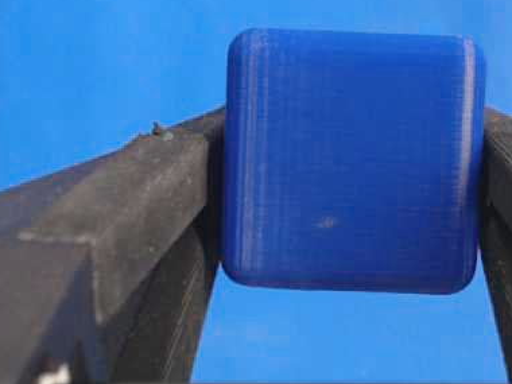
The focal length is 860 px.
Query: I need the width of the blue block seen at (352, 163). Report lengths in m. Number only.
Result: 0.040
